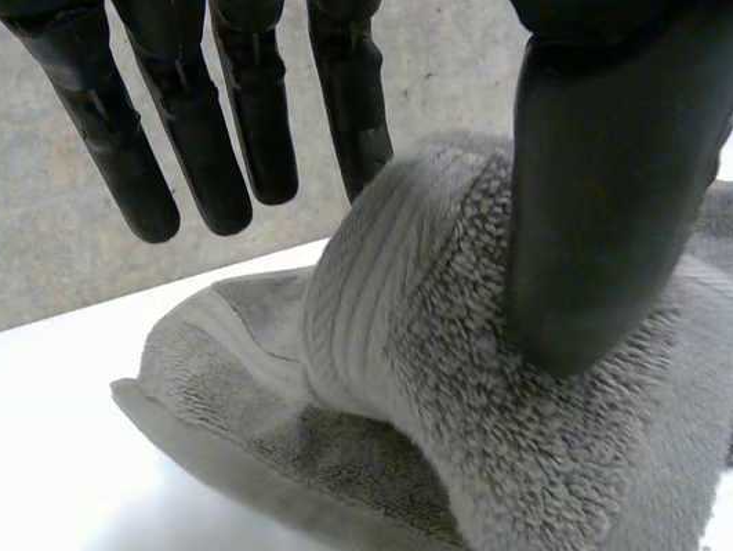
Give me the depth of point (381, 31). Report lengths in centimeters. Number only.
66.2
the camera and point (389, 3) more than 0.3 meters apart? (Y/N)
Y
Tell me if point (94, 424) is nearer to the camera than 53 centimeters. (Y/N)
Y
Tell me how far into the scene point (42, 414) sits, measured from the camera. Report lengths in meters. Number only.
0.388
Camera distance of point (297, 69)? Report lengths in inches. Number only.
24.9
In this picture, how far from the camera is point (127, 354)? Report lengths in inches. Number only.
18.1
